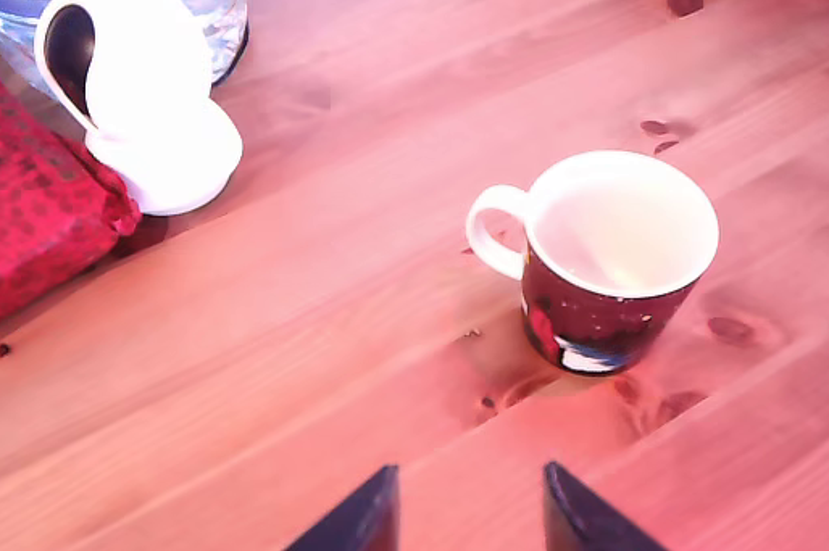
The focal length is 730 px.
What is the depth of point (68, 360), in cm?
36.0
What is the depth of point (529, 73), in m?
0.48
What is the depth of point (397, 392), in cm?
35.1
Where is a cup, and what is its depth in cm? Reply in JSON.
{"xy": [621, 231], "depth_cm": 36.0}
